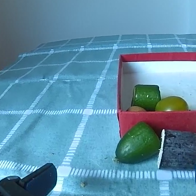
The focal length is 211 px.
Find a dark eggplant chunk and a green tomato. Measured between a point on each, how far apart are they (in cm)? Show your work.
Dark eggplant chunk: pixel (182, 150), depth ≈ 15.8 cm
Green tomato: pixel (172, 103), depth ≈ 20.9 cm
Offset in the image plane ≈ 3.8 cm
Depth offset = 20.9 - 15.8 = 5.1 cm
Distance = sqrt(offset in the image plane^2 + depth offset^2) = sqrt(3.8^2 + 5.1^2) = 6.4 cm
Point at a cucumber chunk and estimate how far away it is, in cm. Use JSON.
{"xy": [146, 98], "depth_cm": 22.9}
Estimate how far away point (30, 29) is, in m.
0.77
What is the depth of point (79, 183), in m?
0.17
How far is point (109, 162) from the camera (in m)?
0.19
